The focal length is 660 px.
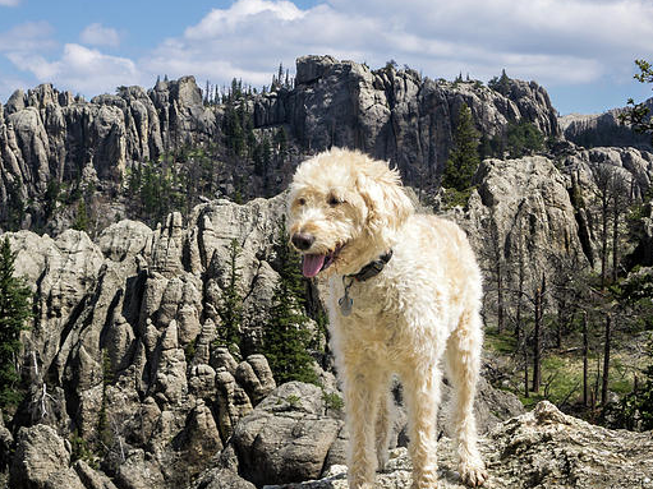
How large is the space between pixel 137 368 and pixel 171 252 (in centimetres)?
1696

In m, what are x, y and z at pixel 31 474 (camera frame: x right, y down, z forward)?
(-12.01, 9.41, 25.57)

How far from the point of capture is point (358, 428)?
15.8ft

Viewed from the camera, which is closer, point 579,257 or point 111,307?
point 111,307

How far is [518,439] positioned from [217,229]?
2206 inches

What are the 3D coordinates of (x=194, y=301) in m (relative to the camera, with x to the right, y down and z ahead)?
(-9.52, 4.16, 46.71)

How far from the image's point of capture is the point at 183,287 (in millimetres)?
47045

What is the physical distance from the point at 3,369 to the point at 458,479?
48083 mm

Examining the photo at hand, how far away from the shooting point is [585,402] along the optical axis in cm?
3399

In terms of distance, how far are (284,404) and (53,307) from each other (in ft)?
110

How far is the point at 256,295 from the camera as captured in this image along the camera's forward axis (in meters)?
49.8

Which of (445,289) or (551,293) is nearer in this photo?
(445,289)

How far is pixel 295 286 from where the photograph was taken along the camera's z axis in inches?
1945

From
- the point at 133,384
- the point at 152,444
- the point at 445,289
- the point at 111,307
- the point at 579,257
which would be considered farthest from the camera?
the point at 579,257

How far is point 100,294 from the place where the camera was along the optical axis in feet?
165

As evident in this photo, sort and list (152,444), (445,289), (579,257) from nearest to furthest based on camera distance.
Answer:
1. (445,289)
2. (152,444)
3. (579,257)

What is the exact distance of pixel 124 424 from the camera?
3644 centimetres

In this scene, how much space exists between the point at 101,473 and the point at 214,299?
2014cm

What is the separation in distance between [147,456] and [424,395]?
29280 mm

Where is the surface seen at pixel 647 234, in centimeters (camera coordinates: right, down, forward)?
(2537, -84, 5688)

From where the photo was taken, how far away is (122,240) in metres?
62.3

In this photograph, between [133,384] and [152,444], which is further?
[133,384]

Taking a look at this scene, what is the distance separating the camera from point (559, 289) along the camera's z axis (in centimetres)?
3945
